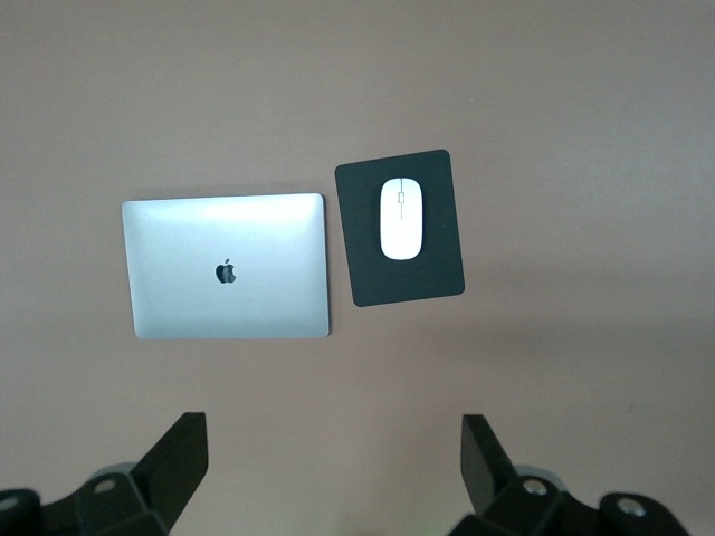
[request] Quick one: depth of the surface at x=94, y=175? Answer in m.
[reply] It's 0.644 m away.
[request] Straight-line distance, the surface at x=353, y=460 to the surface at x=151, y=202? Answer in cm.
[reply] Looks like 49.9 cm.
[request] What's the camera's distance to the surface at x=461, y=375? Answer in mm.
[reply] The surface at x=461, y=375 sits about 647 mm away.
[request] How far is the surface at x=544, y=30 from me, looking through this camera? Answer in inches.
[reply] The surface at x=544, y=30 sits about 22.6 in away.
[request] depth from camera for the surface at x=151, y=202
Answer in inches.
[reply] 25.1 in, roughly.
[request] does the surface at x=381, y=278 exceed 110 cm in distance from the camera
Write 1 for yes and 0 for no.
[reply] 0
